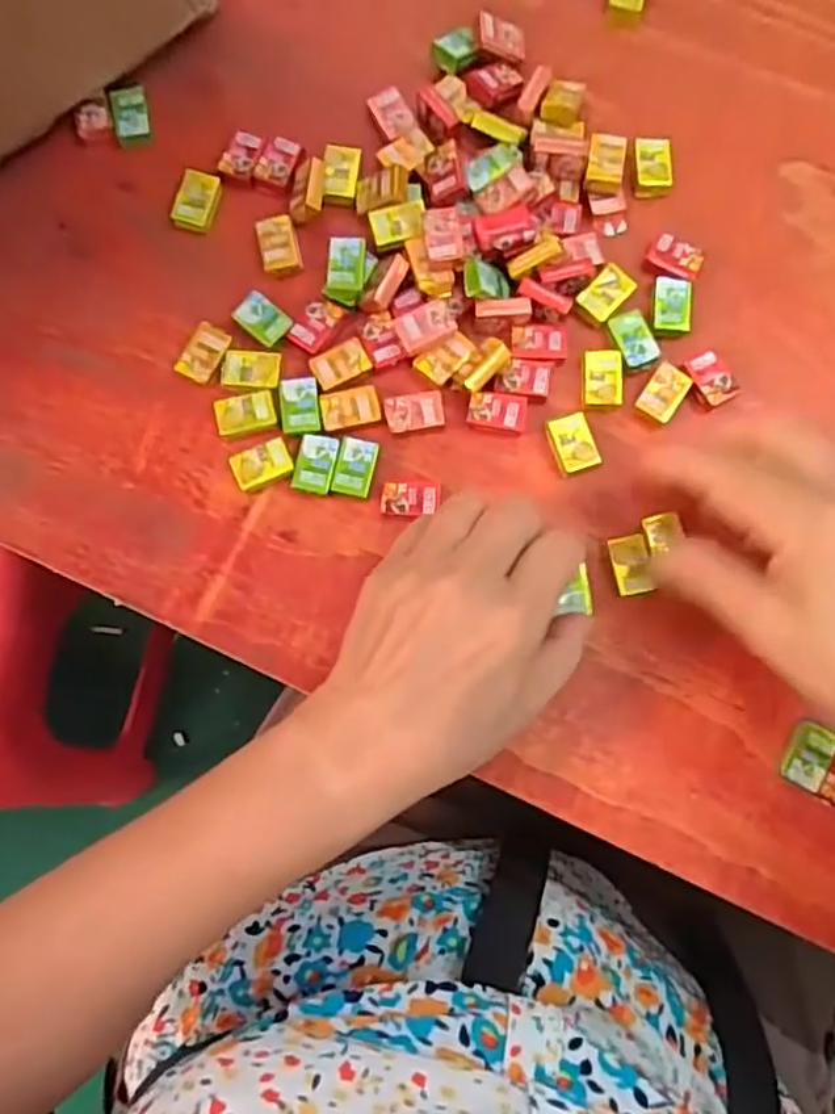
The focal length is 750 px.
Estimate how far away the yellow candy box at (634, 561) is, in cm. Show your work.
Edges: (624, 536), (638, 596)
True span ~ 2.6 cm
Span in the image = sqrt((638 - 624)**2 + (596 - 536)**2) = 62 px
Distance from the camera = focal length * true span / span in the image = 750 * 2.6 / 62 = 31.5 cm
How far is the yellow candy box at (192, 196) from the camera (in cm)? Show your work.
Edges: (205, 171), (185, 230)
True span ~ 2.9 cm
Span in the image = sqrt((205 - 185)**2 + (230 - 171)**2) = 62 px
Distance from the camera = focal length * true span / span in the image = 750 * 2.9 / 62 = 35.1 cm
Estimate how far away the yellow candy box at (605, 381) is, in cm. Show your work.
Edges: (603, 349), (603, 407)
True span ~ 2.6 cm
Span in the image = 407 - 349 = 58 px
Distance from the camera = focal length * true span / span in the image = 750 * 2.6 / 58 = 33.6 cm
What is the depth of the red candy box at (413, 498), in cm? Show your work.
Edges: (380, 500), (440, 500)
True span ~ 2.7 cm
Span in the image = 440 - 380 = 60 px
Distance from the camera = focal length * true span / span in the image = 750 * 2.7 / 60 = 33.8 cm
